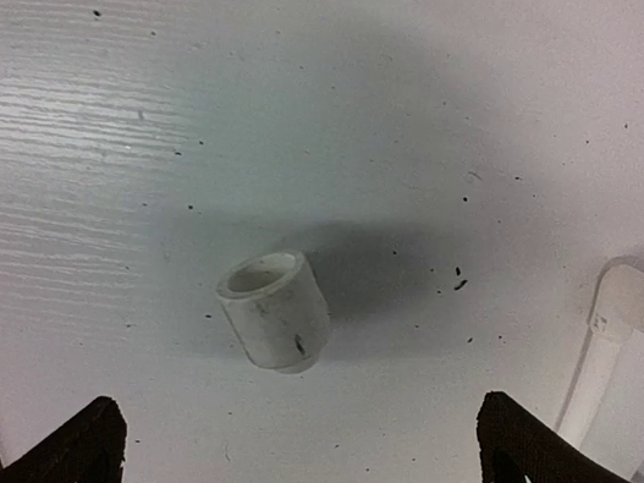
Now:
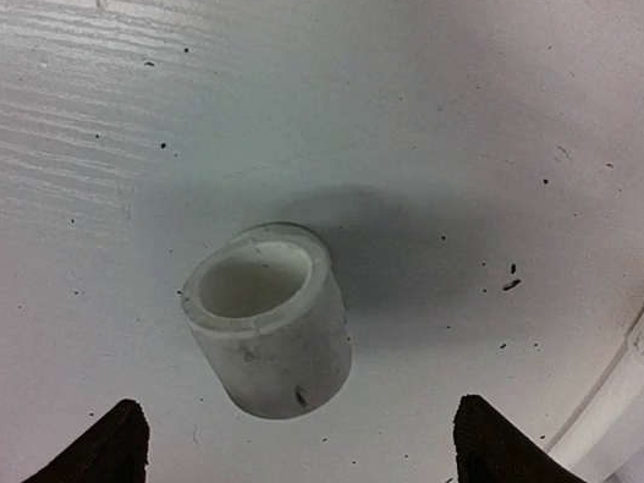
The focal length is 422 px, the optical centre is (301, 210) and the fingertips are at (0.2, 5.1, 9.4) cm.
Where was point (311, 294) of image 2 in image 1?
[296, 270]
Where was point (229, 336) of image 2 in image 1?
[249, 300]
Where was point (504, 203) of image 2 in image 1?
[435, 220]
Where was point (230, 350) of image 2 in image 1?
[250, 310]
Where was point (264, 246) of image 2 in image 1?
[265, 258]
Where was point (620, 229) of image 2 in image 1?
[544, 228]
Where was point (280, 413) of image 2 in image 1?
[287, 360]
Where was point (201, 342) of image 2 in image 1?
[231, 312]
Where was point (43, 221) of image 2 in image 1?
[104, 271]
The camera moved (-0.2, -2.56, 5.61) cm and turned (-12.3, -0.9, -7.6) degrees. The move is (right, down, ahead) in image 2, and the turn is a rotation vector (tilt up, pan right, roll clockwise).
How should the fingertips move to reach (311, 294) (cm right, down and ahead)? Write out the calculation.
Same point in image 1: (296, 270)
Lens distortion: small
Without the rotation = (296, 270) rotated by (12.3, 0.9, 7.6) degrees = (301, 178)
Parallax in y = 178 - 294 = -116 px
Pixels from centre = 178 - 210 = -32 px
Depth = (focal length * move down - pixels from centre * move ahead) / parallax = (422 * (-2.56) - (-32) * 5.61) / (-116) = (-1080.32 - (-179.52)) / (-116) = -900.8 / (-116) = 7.8 cm
Right of the camera = (x - centre x) * depth / focal length = (311 - 301) * 7.8 / 422 = 0.2 cm
Down from the camera = (y - centre y) * depth / focal length = (294 - 210) * 7.8 / 422 = 1.6 cm
Offset = (right, down, depth) - fingertips = (0.2, 1.6, 7.8) - (0.2, 5.1, 9.4) = (0.0, -3.5, -1.6) cm
Would closing now pinch that exact spot? no
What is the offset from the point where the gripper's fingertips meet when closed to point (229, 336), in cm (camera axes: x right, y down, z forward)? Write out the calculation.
Same point in image 1: (249, 300)
Lens distortion: small
Without the rotation = (249, 300) rotated by (12.3, 0.9, 7.6) degrees = (251, 201)
Parallax in y = 201 - 336 = -135 px
Pixels from centre = 201 - 210 = -9 px
Depth = (focal length * move down - pixels from centre * move ahead) / parallax = (422 * (-2.56) - (-9) * 5.61) / (-135) = (-1080.32 - (-50.49)) / (-135) = -1029.83 / (-135) = 7.6 cm
Right of the camera ≈ -1.4 cm
Down from the camera ≈ 2.4 cm
Offset = (right, down, depth) - fingertips = (-1.4, 2.4, 7.6) - (0.2, 5.1, 9.4) = (-1.6, -2.7, -1.8) cm
Would closing now pinch that exact spot? no
